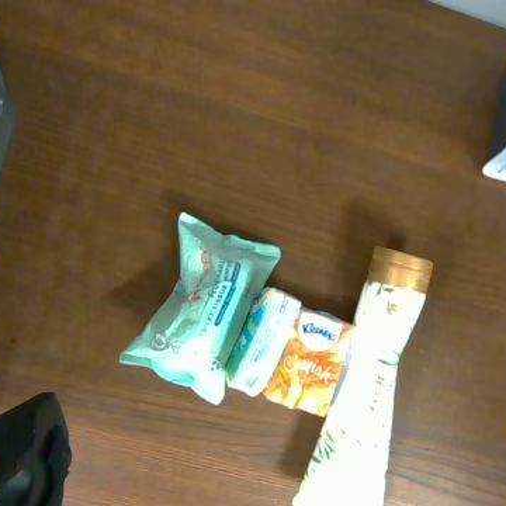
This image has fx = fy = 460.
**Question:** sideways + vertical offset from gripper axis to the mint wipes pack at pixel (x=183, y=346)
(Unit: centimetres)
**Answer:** 7.8 centimeters to the left, 12.7 centimeters down

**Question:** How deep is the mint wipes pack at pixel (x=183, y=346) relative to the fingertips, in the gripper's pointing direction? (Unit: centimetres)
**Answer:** approx. 18.7 centimeters

